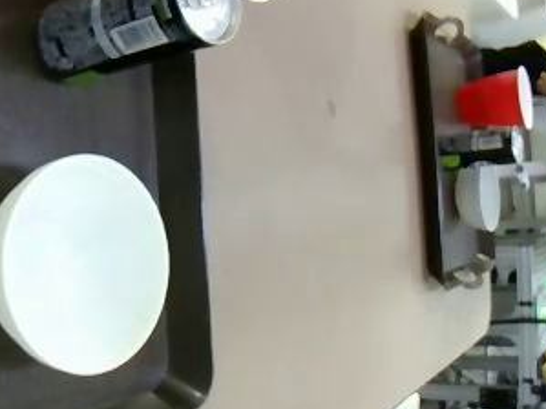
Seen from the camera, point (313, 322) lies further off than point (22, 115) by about 301 millimeters.
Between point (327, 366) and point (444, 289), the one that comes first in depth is point (327, 366).
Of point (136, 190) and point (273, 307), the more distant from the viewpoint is point (273, 307).
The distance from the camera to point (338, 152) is 733 millimeters.
